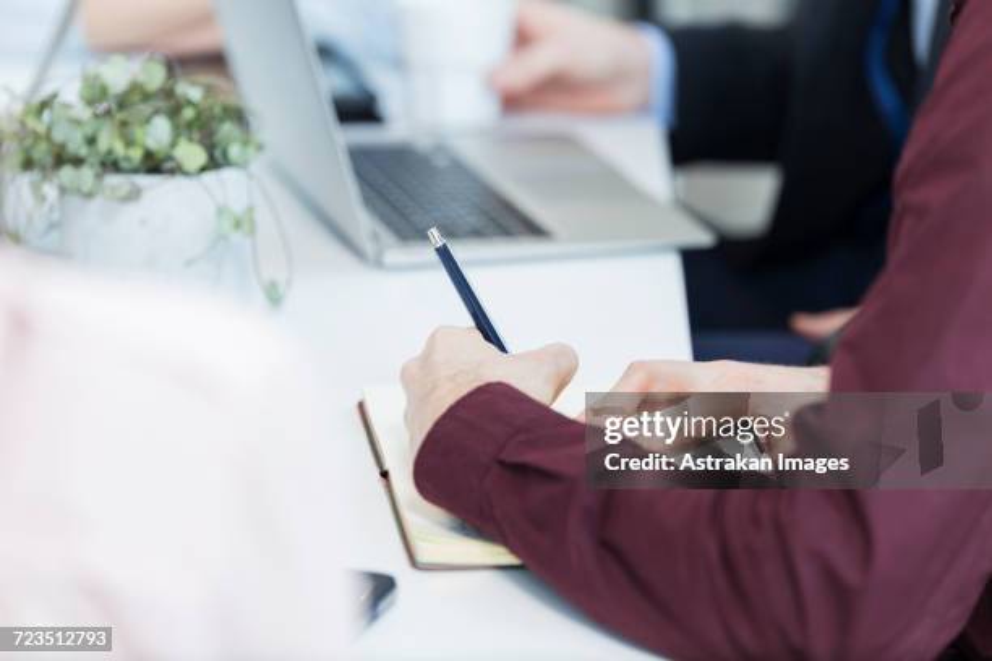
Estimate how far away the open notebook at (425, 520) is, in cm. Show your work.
Endpoints: (368, 389), (495, 569)
True size ≈ 13.1 cm
Apparent size = √((495 - 368)² + (569 - 389)²) = 220 px
Focal length ≈ 3380 px
Depth = focal length × true size / apparent size = 3380 × 13.1 / 220 = 201.3 cm
